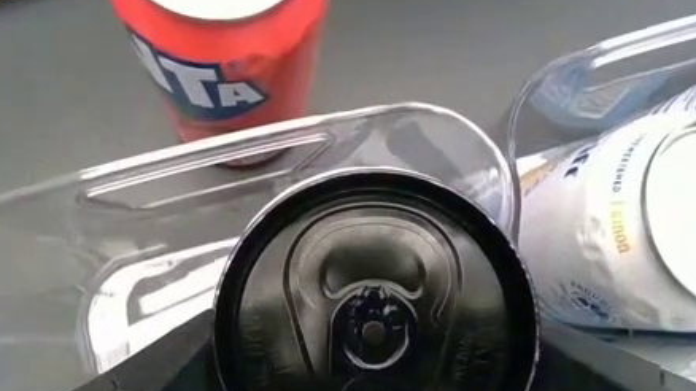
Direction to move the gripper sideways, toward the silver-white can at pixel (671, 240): right.
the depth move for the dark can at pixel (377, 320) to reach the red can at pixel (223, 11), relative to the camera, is farther
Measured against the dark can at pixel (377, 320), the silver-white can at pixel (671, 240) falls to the right in the image.
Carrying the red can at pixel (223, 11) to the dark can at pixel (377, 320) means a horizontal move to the right in the frame.
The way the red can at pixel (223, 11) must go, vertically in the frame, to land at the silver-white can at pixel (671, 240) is down.
